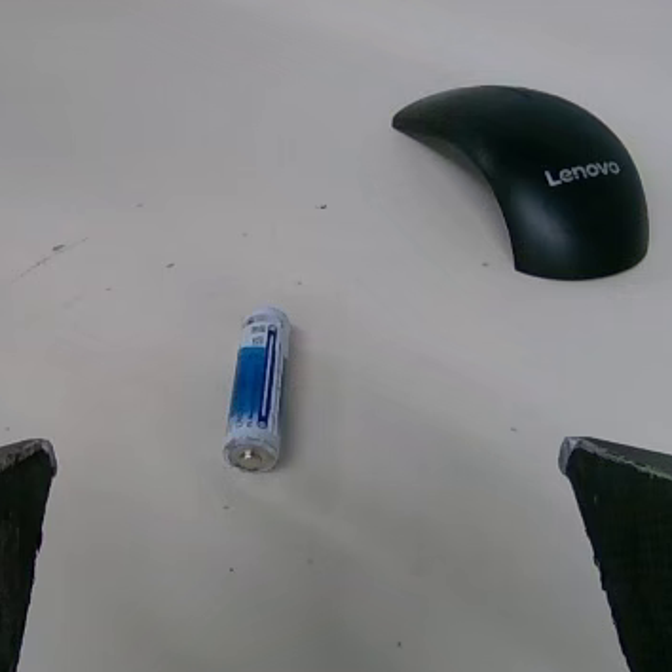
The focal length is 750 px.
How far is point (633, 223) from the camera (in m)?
0.235
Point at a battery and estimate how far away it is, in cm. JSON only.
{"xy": [259, 388], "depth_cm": 18.8}
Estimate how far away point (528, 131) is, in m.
0.245
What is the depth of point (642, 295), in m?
0.227
